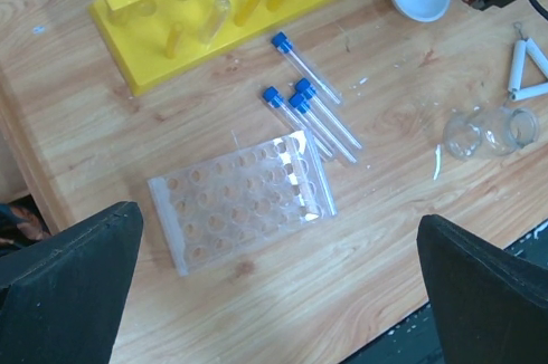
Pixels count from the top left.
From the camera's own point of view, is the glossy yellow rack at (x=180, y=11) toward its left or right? left
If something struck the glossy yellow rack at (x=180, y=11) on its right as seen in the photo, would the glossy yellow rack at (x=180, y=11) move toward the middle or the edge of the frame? the edge
